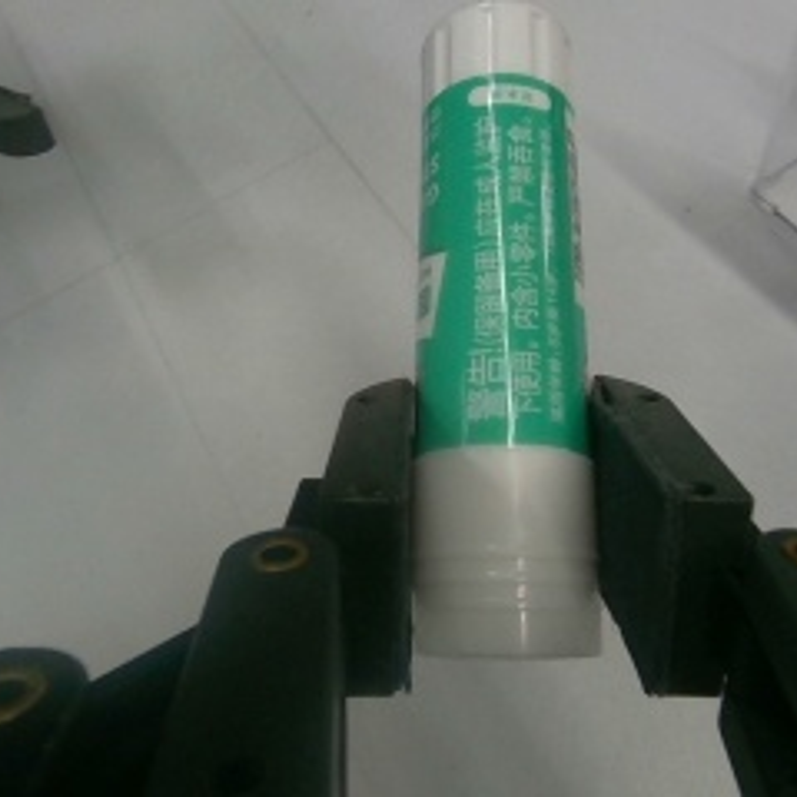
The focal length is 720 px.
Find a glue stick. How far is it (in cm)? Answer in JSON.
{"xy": [503, 483], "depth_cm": 8.4}
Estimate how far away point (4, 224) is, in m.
0.28
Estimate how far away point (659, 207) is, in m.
0.24
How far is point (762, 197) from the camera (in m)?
0.23
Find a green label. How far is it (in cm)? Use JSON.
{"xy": [499, 237], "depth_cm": 8.9}
